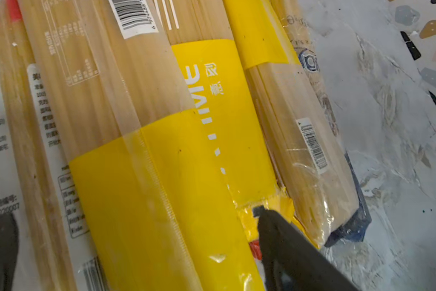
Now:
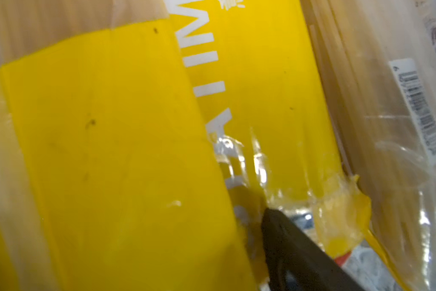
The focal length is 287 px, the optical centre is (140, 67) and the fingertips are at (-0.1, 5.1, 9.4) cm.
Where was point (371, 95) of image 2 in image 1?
[289, 138]
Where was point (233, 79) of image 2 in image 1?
[220, 132]
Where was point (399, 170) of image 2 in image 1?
[305, 178]
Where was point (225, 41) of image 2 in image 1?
[215, 112]
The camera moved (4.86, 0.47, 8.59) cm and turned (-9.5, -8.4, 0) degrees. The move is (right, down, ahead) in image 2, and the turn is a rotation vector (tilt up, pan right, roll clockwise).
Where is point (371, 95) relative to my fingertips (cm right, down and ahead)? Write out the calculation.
Match in image 1: (289, 138)
Lens distortion: small
With the camera's turn undone = (289, 138) rotated by (9.5, 8.4, 0) degrees = (342, 93)
Disparity in x = 342 - 371 = -29 px
Pixels from centre = 342 - 140 = 202 px
Depth = (focal length × move right - pixels from centre × move ahead) / disparity = (287 × 4.86 - 202 × 8.59) / (-29) = (1394.82 - 1735.18) / (-29) = -340.36 / (-29) = 11.7 cm
Right of the camera = (x - centre x) × depth / focal length = (371 - 140) × 11.7 / 287 = 9.4 cm
Down from the camera = (y - centre y) × depth / focal length = (95 - 67) × 11.7 / 287 = 1.1 cm
From the fingertips = (right, down, depth) - fingertips = (9.4, 1.1, 11.7) - (-0.1, 5.1, 9.4) = (9.5, -4.0, 2.3) cm
Is that point where the fingertips would close? no
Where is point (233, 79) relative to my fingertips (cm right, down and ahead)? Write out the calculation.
Match in image 1: (220, 132)
Lens distortion: small
With the camera's turn undone = (220, 132) rotated by (9.5, 8.4, 0) degrees = (265, 85)
Disparity in x = 265 - 233 = 32 px
Pixels from centre = 265 - 140 = 125 px
Depth = (focal length × move right - pixels from centre × move ahead) / disparity = (287 × 4.86 - 125 × 8.59) / 32 = (1394.82 - 1073.75) / 32 = 321.07 / 32 = 10.0 cm
Right of the camera = (x - centre x) × depth / focal length = (233 - 140) × 10.0 / 287 = 3.2 cm
Down from the camera = (y - centre y) × depth / focal length = (79 - 67) × 10.0 / 287 = 0.4 cm
From the fingertips = (right, down, depth) - fingertips = (3.2, 0.4, 10.0) - (-0.1, 5.1, 9.4) = (3.3, -4.7, 0.6) cm
Is that point where the fingertips would close? no
